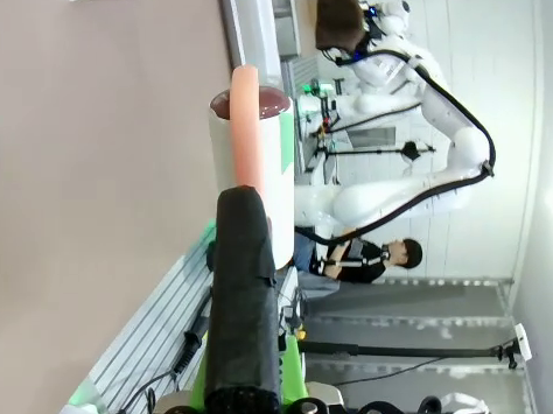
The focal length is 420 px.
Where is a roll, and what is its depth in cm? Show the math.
Position in the image: (253, 156)
Edge pixels: (232, 130), (260, 129)
Apparent size = √((260 - 232)² + (130 - 129)²) = 28 px
Physical size ≈ 1.2 cm
Distance from the camera = focal length · physical size / apparent size = 420 · 1.2 / 28 = 18.0 cm
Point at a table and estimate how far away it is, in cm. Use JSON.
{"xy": [6, 248], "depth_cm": 30.1}
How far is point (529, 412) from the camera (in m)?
2.822
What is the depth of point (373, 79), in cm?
112.2
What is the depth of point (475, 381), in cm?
315.3
